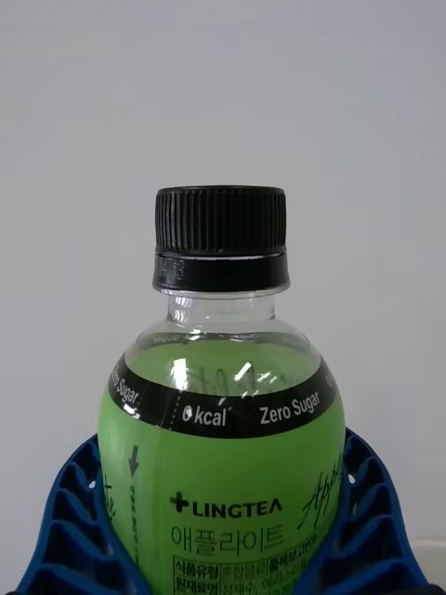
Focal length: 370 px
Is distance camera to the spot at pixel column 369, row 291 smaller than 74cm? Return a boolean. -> true
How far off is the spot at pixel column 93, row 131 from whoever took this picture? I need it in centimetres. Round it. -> 36cm
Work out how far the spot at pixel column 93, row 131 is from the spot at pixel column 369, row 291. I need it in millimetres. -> 305mm
